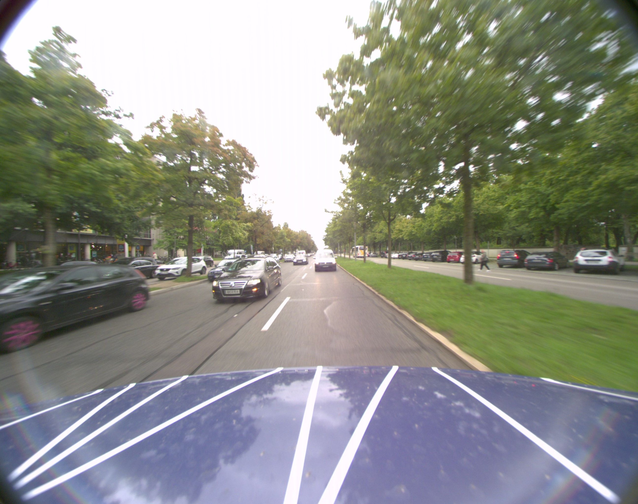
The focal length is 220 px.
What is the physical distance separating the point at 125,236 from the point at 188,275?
649 inches

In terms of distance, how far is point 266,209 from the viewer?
1136 inches

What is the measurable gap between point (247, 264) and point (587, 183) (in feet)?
76.9

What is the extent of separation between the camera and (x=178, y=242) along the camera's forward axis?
3692 centimetres

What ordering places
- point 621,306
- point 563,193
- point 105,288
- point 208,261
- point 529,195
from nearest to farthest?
point 105,288, point 621,306, point 563,193, point 529,195, point 208,261

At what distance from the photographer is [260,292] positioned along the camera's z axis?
24.1 feet

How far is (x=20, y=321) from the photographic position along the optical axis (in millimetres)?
4016

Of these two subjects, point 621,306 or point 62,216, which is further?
point 62,216

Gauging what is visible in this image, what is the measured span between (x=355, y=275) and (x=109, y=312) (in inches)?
428

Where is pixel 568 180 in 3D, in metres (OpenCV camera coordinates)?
(18.41, -5.45, 16.58)

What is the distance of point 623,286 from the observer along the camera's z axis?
10034 millimetres

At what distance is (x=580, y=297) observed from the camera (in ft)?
24.9

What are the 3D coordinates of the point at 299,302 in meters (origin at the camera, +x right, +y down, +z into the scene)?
(-0.72, 1.63, 7.66)

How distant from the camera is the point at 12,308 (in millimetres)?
3990

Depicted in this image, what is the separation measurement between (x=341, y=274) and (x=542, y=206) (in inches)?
734

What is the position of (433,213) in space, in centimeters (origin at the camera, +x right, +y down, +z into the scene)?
(1989, -718, 3942)

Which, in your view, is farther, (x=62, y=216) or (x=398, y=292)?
(x=62, y=216)

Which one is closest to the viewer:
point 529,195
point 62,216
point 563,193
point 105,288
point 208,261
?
point 105,288

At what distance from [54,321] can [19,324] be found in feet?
1.41

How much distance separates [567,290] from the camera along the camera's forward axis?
8951 mm

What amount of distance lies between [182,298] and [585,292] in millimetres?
15710

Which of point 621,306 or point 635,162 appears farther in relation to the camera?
point 635,162

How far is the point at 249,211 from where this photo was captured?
86.0ft
